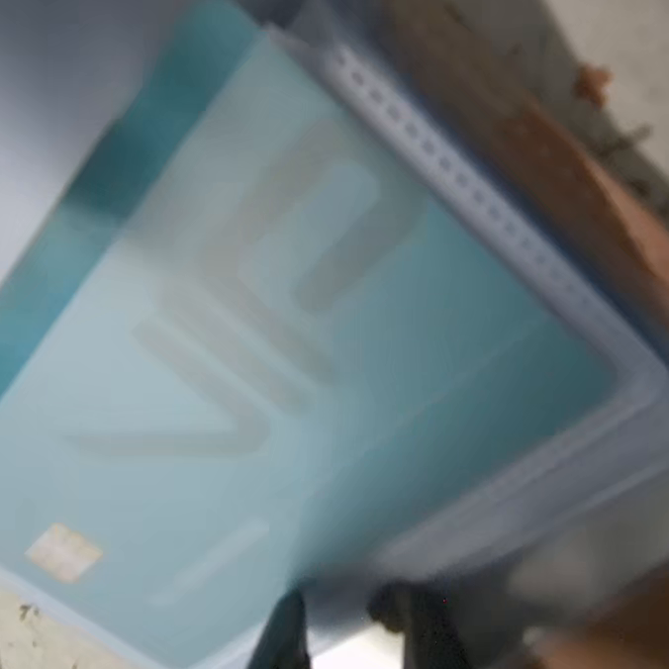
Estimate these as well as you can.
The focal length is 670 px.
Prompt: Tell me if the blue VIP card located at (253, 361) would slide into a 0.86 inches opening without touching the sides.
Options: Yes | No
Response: No

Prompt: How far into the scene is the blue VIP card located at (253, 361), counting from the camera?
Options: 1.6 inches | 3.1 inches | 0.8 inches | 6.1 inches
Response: 3.1 inches

